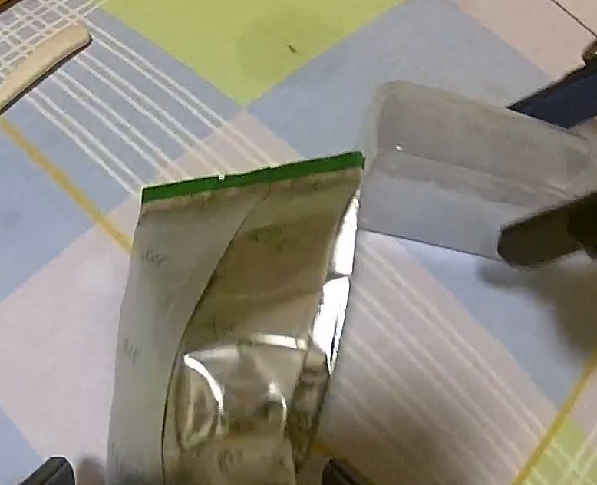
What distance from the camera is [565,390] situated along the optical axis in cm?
18.5

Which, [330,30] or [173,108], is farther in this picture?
[330,30]

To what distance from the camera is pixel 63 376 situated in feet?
0.53

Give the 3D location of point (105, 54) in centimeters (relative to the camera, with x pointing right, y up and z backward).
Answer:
(-7.8, 8.1, -22.4)

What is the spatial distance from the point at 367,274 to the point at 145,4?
6.19 inches

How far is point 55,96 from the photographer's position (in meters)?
0.21

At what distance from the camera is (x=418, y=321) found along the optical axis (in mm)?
188

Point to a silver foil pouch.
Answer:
(227, 318)

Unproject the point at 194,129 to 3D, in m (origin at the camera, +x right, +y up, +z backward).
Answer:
(-0.038, 0.043, -0.210)

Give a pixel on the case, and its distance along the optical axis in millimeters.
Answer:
(457, 180), 172 millimeters

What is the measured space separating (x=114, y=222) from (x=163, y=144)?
37 millimetres

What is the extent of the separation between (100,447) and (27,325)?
47 millimetres

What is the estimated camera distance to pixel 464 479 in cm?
16.6

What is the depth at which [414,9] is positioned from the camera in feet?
0.86

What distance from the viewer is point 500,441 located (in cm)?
17.3

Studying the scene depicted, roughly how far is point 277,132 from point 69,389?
0.12 m

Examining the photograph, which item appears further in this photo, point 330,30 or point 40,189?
point 330,30

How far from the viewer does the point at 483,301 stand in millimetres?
195

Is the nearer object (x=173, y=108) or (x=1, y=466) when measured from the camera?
(x=1, y=466)
